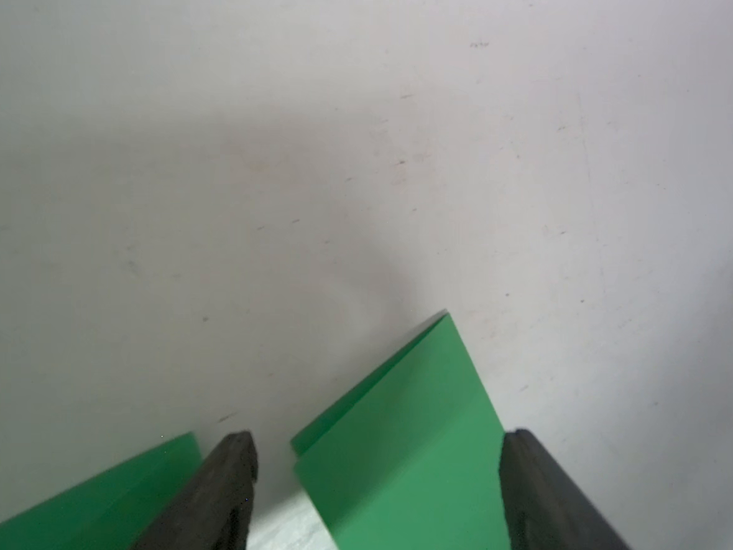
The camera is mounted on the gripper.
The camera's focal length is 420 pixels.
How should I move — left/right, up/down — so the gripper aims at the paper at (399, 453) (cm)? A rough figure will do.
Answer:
right: 0 centimetres / down: 3 centimetres
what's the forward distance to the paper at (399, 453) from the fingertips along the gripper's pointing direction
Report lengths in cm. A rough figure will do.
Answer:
2 centimetres
